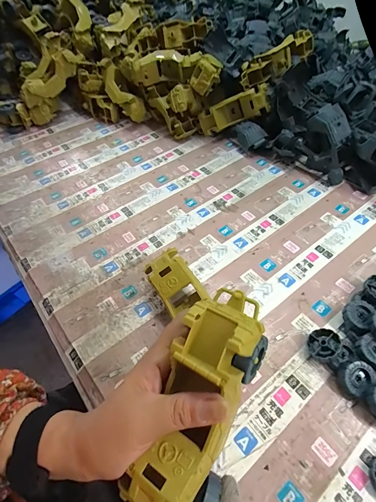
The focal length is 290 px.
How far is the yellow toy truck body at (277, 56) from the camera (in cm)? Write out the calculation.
Edge pixels: (240, 83), (313, 38)
True size ≈ 18.1 cm
Apparent size = √((313 - 240)² + (83 - 38)²) = 86 px
Distance = focal length × true size / apparent size = 290 × 18.1 / 86 = 61.0 cm
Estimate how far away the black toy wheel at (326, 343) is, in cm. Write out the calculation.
Edge pixels: (306, 345), (342, 345)
True size ≈ 4.2 cm
Apparent size = 342 - 306 = 36 px
Distance = focal length × true size / apparent size = 290 × 4.2 / 36 = 33.8 cm
